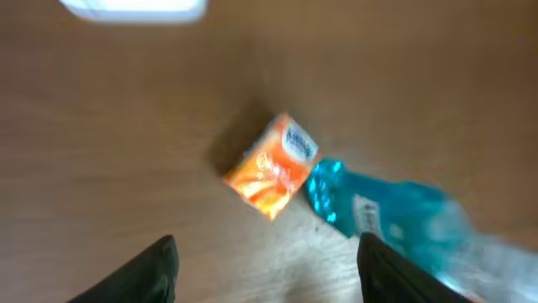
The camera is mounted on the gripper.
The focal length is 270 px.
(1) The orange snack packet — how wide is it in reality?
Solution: 5.3 cm, roughly.
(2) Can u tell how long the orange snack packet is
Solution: That's around 7.6 cm.
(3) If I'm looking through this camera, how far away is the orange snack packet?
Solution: It's 22.1 cm away.
